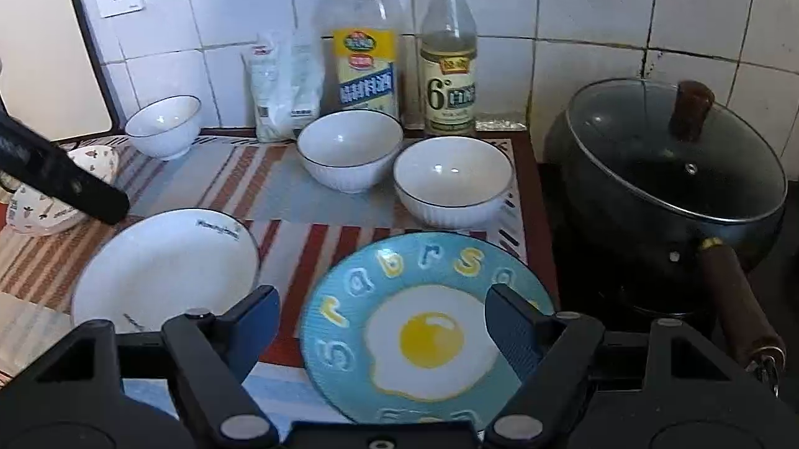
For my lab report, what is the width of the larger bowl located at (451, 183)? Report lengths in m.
0.113 metres.
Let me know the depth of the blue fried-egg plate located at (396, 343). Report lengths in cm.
35.8 centimetres.
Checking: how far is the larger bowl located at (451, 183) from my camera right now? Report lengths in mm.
484 millimetres.
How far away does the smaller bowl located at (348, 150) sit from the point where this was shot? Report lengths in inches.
21.5 inches.
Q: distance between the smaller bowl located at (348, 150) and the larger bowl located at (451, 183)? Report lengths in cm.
13.4 centimetres.
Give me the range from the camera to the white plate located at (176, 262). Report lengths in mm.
446 millimetres.
